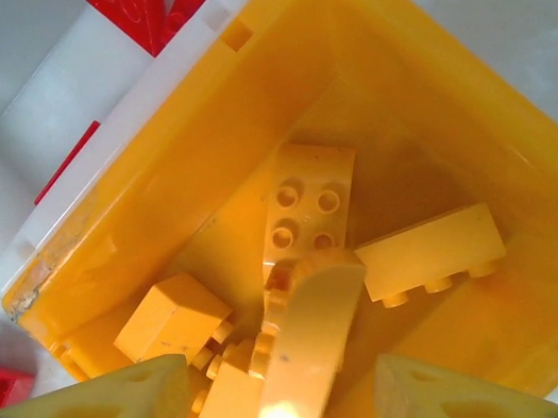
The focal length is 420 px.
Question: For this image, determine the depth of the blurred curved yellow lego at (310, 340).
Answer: 4.6 inches

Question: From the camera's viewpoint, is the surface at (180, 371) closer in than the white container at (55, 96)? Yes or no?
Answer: yes

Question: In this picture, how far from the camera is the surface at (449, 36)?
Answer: 4.0 inches

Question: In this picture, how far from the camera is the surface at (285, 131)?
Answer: 7.1 inches

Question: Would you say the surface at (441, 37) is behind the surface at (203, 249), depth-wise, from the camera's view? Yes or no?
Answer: no

